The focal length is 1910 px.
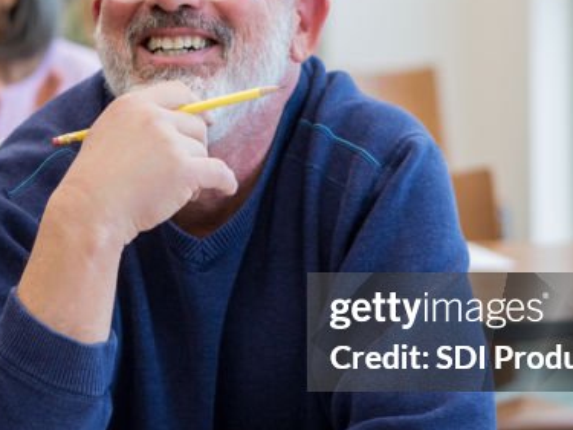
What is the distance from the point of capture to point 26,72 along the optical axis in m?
3.80

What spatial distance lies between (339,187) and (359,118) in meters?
0.09

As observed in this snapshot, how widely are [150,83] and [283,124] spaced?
0.15 m

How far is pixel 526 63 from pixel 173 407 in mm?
4181

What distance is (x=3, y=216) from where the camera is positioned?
179 centimetres

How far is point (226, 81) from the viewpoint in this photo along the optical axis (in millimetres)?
1877

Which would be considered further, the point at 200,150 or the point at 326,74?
the point at 326,74

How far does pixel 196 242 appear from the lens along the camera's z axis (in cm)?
182

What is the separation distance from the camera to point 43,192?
1.82 metres

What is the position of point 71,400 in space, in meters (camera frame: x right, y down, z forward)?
(-0.18, 0.16, 1.61)

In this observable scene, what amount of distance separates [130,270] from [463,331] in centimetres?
32

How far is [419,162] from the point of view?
185 centimetres

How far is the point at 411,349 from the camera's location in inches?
69.4

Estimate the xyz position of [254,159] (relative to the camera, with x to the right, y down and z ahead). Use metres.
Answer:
(-0.03, -0.05, 1.91)

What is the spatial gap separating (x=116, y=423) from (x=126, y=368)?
0.05 m

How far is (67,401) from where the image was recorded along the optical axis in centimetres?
161

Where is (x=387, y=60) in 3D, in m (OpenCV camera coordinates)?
(0.33, -0.51, 6.36)

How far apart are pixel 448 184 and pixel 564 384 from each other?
0.57 m

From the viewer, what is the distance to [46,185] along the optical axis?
5.97ft
